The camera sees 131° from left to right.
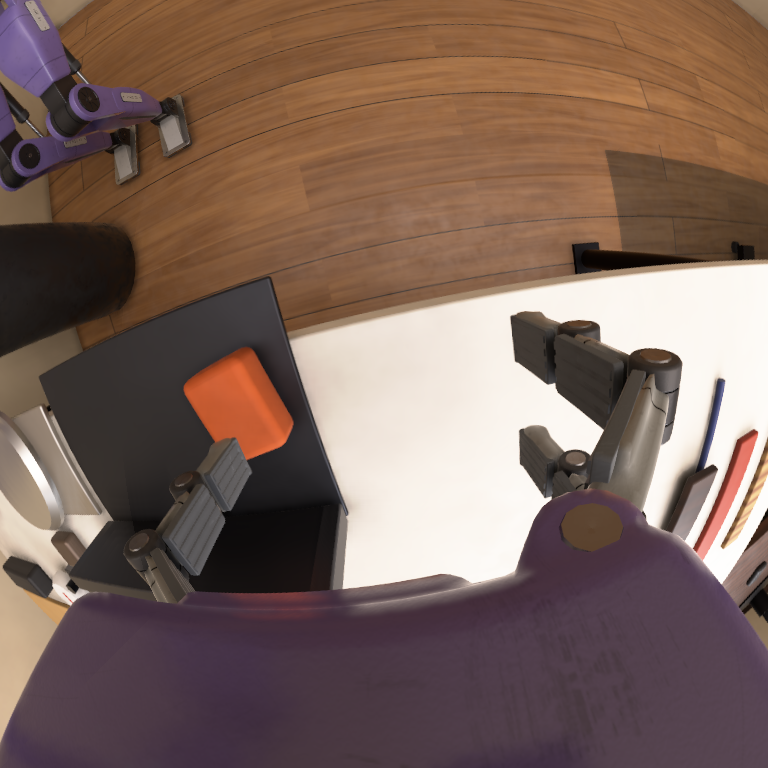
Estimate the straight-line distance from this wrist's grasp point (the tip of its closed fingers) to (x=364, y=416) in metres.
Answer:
0.070

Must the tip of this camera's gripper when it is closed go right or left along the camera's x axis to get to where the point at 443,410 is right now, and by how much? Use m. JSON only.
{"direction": "right", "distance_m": 0.042}

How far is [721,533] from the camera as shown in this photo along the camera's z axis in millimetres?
323

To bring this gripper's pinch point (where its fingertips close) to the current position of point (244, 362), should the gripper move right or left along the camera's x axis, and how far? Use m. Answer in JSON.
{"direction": "left", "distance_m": 0.073}

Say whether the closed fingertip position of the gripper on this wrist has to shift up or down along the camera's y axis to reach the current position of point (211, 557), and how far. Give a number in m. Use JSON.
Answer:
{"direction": "down", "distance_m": 0.102}

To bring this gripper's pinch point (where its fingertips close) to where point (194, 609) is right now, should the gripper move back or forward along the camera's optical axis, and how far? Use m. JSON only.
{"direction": "back", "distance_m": 0.116}

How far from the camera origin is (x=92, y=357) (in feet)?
0.623

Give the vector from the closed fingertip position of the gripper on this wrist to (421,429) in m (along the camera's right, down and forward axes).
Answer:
(0.028, 0.011, 0.074)

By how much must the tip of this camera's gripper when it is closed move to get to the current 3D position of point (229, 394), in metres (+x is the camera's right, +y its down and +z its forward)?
(-0.081, -0.014, 0.026)

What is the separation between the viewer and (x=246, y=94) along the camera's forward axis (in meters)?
0.664

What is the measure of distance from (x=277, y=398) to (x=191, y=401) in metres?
0.053

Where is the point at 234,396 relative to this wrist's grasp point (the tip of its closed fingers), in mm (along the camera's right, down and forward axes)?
(-78, -13, 27)

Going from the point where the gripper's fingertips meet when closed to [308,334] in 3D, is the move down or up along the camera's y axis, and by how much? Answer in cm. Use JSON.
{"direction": "up", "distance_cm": 4.9}

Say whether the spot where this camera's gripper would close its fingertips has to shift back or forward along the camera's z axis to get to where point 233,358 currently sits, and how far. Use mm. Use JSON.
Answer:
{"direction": "forward", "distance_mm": 22}

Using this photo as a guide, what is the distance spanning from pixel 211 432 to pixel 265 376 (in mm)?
47

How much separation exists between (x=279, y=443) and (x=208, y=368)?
5.9 cm

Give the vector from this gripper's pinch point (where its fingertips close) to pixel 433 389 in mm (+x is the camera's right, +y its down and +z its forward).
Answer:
(35, -16, 64)

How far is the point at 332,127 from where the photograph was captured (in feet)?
2.384

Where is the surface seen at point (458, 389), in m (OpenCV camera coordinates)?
(0.047, 0.003, 0.210)

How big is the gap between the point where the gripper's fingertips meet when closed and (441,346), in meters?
0.078
